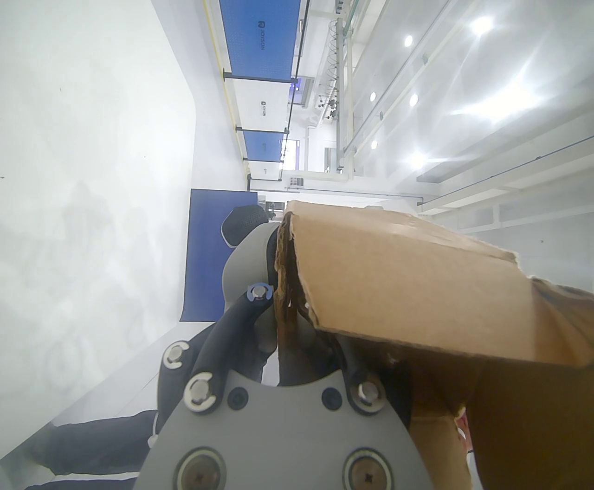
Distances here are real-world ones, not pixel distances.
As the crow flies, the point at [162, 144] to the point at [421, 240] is 488 millimetres.
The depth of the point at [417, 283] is 73 millimetres.
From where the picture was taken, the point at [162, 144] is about 421 millimetres away.
